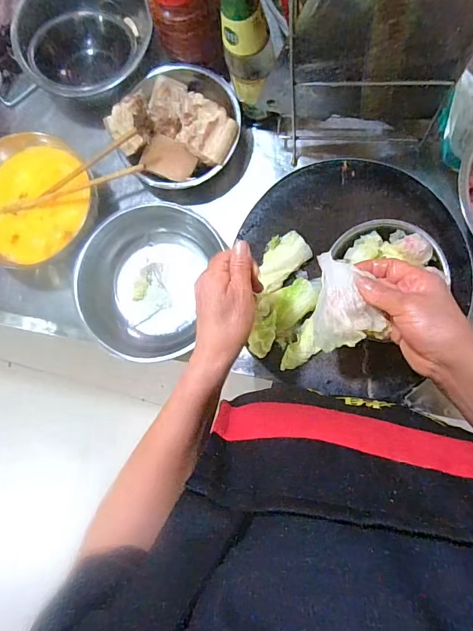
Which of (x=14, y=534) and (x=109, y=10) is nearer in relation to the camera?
(x=109, y=10)

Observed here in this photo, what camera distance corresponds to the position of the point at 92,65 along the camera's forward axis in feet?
2.08

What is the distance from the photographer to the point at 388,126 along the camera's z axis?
1.914 ft

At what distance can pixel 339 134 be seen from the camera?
0.60 m

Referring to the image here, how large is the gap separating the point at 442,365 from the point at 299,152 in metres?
0.41

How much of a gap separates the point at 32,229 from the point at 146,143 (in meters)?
0.20

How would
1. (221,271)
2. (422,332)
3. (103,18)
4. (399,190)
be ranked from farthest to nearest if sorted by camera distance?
(103,18) > (399,190) > (221,271) > (422,332)

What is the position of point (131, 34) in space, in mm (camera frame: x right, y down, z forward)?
(-154, -415, 613)

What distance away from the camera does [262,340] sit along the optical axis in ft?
1.69

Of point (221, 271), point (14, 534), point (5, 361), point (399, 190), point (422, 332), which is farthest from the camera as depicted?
point (14, 534)

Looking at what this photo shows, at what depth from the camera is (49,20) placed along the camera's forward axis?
23.83 inches

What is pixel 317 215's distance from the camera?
0.55 meters

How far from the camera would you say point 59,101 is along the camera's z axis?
672 millimetres

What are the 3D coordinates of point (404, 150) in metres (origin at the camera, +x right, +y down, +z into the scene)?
(0.243, -0.236, 0.568)

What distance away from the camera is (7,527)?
1684mm

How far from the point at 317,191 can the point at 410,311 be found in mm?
270

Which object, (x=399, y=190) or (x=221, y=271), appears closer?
(x=221, y=271)

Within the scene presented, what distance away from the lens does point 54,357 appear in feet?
4.96

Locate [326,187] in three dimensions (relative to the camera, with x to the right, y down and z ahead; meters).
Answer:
(0.124, -0.175, 0.548)

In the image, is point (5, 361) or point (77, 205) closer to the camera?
point (77, 205)

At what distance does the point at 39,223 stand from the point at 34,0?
314mm

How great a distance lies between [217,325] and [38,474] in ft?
5.28

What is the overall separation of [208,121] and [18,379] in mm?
1338
